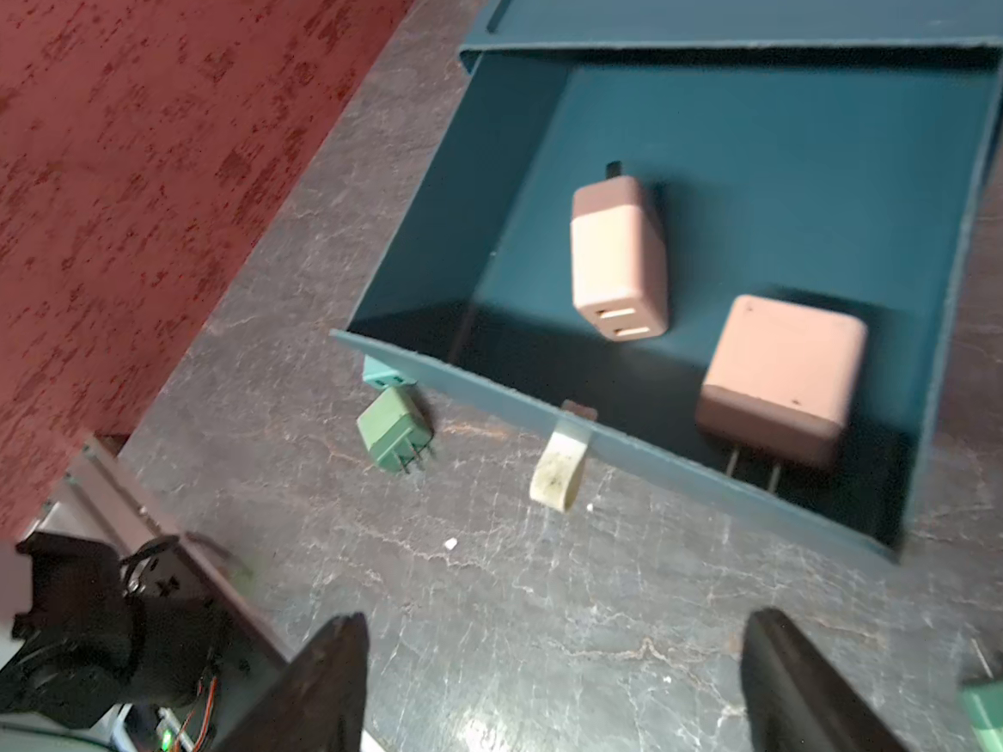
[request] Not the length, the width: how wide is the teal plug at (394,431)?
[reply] 4.6 centimetres
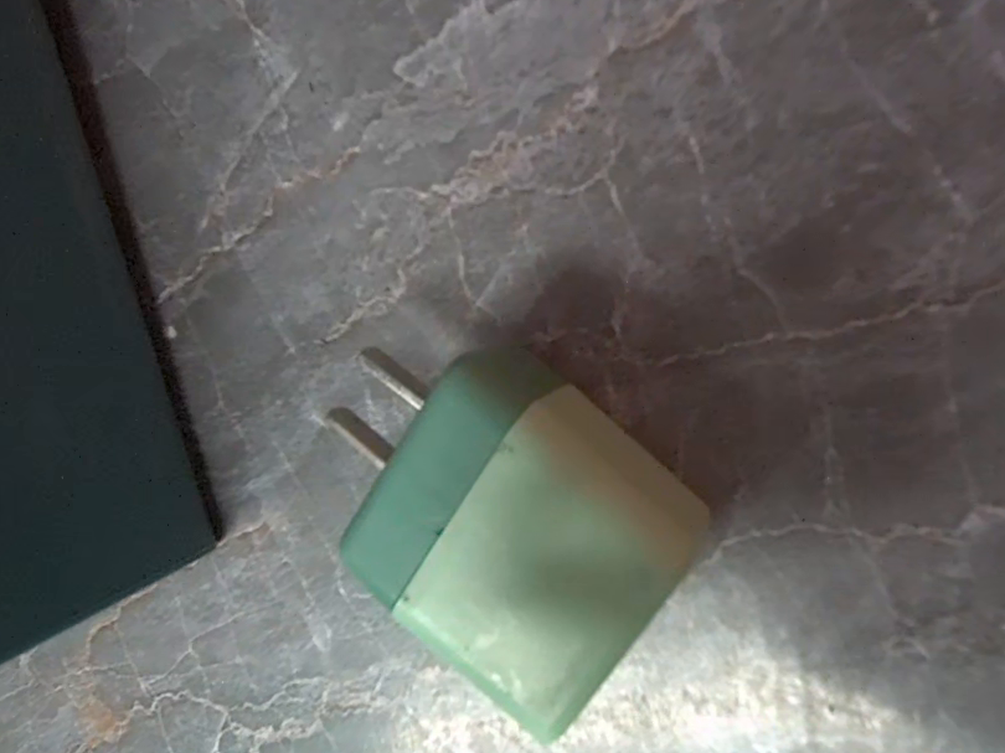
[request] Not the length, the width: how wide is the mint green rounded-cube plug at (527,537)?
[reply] 4.4 centimetres
